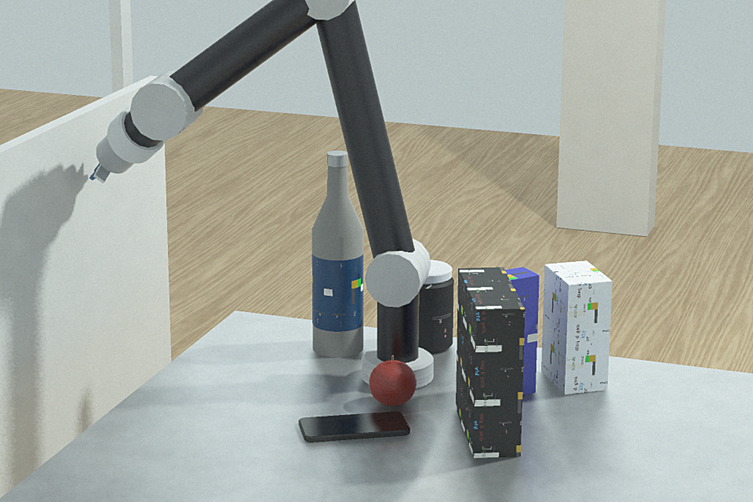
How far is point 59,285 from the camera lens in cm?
264.0

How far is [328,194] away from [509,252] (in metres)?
3.151

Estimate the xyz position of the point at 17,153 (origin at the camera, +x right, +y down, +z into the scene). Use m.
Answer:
(-0.478, -0.130, 2.490)

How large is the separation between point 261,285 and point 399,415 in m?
3.010

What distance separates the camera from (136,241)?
2866mm

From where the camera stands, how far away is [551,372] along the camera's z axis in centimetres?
267.0

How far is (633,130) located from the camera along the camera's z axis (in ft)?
19.369

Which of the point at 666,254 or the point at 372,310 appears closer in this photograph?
the point at 372,310

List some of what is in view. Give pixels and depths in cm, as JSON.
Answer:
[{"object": "bottle", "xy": [337, 267], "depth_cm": 271.9}]

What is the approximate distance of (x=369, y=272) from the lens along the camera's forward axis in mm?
2594

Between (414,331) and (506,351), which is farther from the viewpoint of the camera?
(414,331)

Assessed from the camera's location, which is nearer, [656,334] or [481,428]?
[481,428]

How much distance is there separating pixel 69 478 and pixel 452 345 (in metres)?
0.695

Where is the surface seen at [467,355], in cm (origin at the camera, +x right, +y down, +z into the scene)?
(11.9, 13.7, 244.2)

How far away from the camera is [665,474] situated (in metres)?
2.368

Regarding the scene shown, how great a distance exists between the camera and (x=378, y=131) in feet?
8.388

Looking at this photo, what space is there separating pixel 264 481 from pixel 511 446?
12.72 inches

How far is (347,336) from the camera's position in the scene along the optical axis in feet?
9.037
